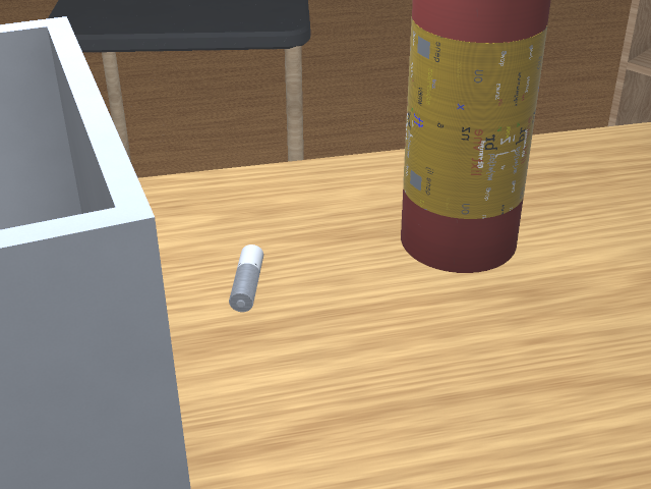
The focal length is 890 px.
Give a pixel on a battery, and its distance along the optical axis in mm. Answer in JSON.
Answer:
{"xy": [246, 278], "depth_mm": 528}

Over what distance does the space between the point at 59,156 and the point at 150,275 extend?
19.6 cm

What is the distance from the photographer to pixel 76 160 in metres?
0.439

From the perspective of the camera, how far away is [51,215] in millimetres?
490

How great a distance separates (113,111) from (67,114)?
5.073ft

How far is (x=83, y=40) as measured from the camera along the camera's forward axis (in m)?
1.432

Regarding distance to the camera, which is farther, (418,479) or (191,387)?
(191,387)

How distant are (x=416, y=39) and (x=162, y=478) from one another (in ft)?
0.902

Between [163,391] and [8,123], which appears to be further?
[8,123]

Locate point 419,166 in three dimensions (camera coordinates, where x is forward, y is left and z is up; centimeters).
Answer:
(53.1, -5.6, 4.6)

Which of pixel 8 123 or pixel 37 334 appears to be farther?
pixel 8 123

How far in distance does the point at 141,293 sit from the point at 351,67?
2.231 meters

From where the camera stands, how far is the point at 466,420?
451mm

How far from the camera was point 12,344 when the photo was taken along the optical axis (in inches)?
11.77

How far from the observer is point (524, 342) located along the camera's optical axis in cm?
50.0

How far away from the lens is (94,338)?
310 millimetres

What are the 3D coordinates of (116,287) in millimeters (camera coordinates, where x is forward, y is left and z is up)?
(302, 70, -15)

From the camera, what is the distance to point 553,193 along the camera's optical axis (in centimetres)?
63.4
